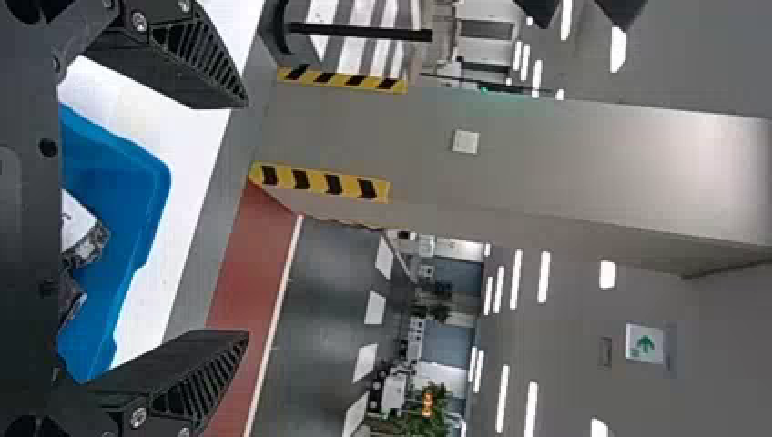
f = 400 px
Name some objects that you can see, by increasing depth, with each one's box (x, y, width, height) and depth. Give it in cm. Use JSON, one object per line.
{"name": "blue plastic bin", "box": [58, 106, 113, 276], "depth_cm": 44.6}
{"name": "white wall switch", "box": [452, 129, 27, 26], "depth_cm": 211.1}
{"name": "green exit sign", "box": [626, 324, 40, 40], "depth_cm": 259.1}
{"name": "green potted plant", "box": [428, 304, 22, 20], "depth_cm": 1238.3}

